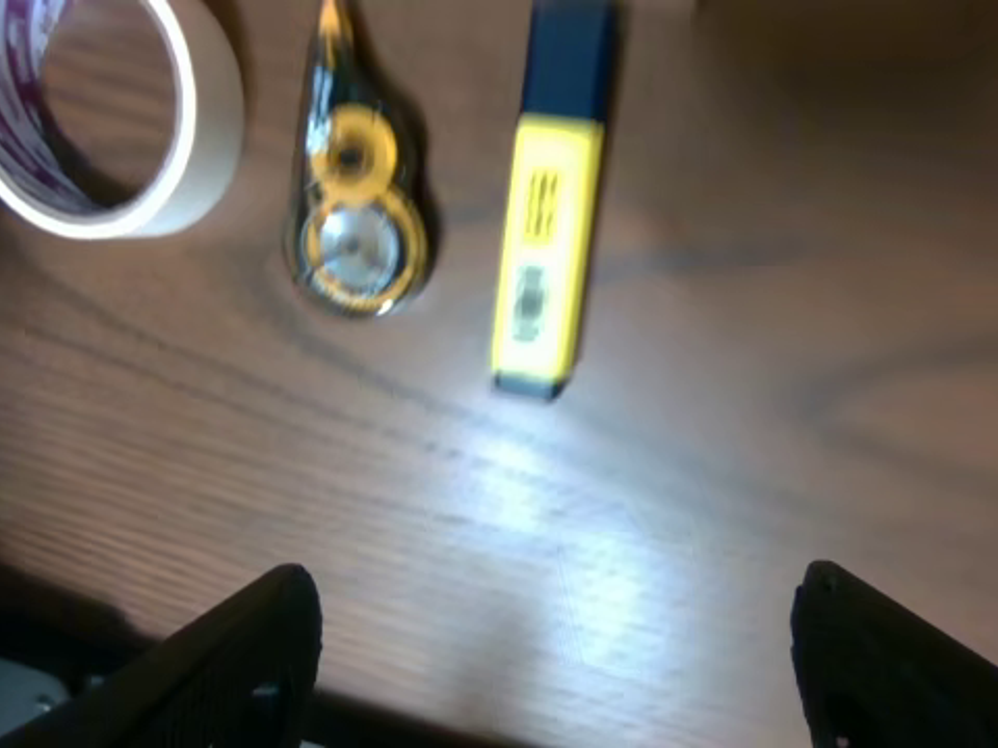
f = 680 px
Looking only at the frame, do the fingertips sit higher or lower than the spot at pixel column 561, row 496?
Lower.
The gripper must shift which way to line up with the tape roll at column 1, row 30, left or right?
Left.
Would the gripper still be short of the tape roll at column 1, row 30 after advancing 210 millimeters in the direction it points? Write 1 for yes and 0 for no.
0
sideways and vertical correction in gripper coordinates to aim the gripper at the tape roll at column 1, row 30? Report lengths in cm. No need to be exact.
Left by 18 centimeters, then up by 8 centimeters.
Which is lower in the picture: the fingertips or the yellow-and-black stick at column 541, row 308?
The fingertips.
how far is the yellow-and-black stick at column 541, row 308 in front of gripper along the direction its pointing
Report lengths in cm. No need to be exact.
Approx. 12 centimeters.
